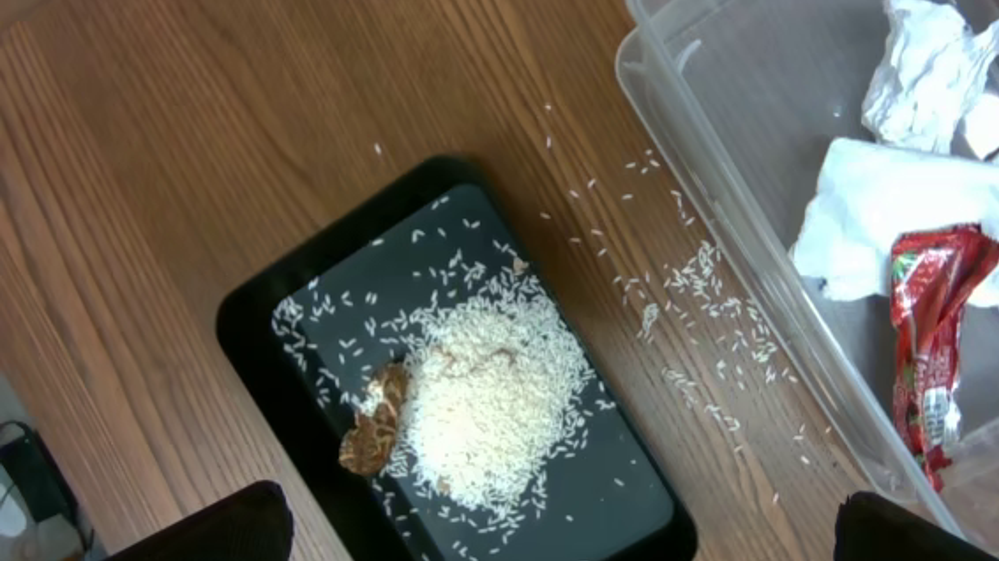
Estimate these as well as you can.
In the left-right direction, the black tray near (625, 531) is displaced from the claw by 4 cm to the right.
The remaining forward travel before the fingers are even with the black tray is 19 cm.
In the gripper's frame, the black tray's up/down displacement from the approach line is 21 cm down.
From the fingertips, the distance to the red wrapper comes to 29 cm.
